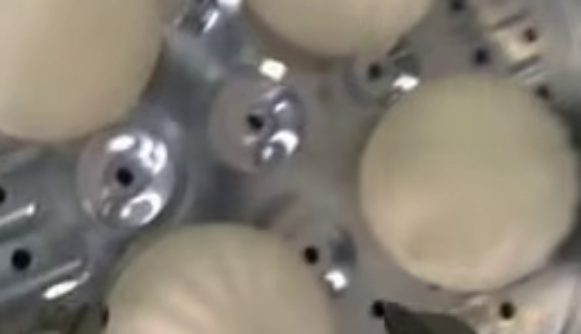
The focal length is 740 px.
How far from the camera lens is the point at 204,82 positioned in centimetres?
26.1

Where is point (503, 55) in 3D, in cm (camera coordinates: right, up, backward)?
(8.1, 4.3, -29.4)

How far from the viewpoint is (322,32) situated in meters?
0.254

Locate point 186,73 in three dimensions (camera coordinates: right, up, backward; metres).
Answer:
(-0.037, 0.033, -0.259)

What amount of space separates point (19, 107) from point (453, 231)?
14.1 cm

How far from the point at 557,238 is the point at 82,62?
16.3cm

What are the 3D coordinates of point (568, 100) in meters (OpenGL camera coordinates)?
(0.104, 0.025, -0.291)

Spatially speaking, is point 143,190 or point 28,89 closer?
point 28,89

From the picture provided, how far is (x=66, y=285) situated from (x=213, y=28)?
0.103m

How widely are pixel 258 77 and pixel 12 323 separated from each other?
119 mm

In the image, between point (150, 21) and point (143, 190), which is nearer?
point (150, 21)

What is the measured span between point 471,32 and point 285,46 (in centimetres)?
7.6

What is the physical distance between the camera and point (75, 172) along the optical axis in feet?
0.802

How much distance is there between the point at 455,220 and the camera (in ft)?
0.798

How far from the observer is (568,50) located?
29.1cm

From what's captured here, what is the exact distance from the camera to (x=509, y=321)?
0.914 ft

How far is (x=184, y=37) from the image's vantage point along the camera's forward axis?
10.25 inches

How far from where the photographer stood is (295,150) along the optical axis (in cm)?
26.7

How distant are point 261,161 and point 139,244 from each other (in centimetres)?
5.2

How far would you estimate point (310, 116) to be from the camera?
0.883ft
